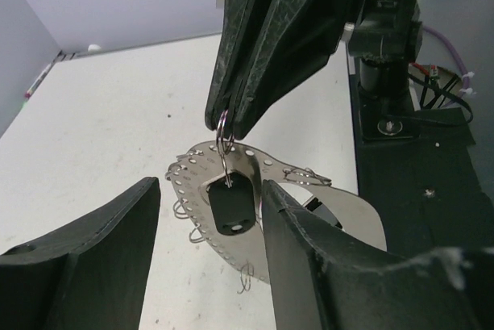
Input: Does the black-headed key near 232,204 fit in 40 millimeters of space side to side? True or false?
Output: true
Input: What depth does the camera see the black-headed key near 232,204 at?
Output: I'd say 15.7 centimeters.
